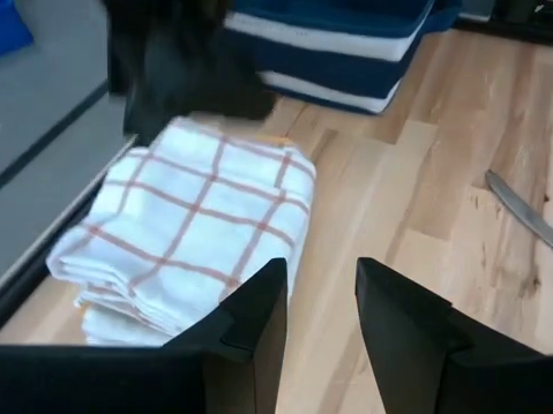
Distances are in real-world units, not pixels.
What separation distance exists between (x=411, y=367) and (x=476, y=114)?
50.1 cm

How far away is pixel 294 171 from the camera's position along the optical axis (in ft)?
1.166

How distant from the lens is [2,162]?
1.599 meters

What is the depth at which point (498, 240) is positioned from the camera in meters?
0.382

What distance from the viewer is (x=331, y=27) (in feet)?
1.267

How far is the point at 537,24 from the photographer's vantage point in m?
0.554

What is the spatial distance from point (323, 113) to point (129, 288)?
1.133ft

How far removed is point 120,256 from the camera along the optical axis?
29.5 cm

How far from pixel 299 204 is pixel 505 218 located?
0.228m

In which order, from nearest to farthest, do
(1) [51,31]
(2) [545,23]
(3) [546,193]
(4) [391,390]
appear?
(4) [391,390], (3) [546,193], (2) [545,23], (1) [51,31]

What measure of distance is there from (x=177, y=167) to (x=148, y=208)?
4.9cm

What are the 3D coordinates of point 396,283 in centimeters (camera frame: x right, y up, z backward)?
(2.7, -1.7, -8.5)

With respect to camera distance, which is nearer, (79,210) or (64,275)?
(64,275)

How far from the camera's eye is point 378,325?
0.085 metres

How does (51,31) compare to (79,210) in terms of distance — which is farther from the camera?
(51,31)

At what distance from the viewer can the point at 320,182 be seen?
44.1cm

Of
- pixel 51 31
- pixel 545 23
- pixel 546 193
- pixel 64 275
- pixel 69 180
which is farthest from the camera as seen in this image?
pixel 51 31

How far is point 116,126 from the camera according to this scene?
168.3cm

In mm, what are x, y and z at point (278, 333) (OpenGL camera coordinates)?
(1, -28, -83)

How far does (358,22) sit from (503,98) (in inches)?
9.22

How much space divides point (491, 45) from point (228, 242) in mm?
523

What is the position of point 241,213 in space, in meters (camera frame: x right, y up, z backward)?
(-0.031, -0.006, -0.339)

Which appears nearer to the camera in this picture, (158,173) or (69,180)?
(158,173)
